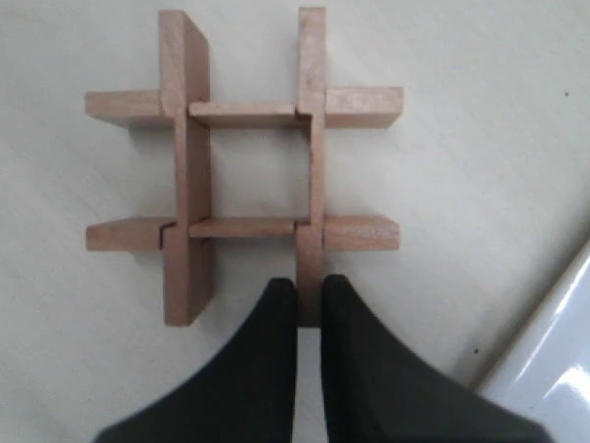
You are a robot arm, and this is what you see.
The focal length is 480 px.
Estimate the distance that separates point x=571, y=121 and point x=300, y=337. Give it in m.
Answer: around 0.097 m
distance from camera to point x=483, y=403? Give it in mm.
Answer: around 65 mm
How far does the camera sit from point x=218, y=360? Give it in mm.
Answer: around 80 mm
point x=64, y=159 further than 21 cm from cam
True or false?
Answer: false
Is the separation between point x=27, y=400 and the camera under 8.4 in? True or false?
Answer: true
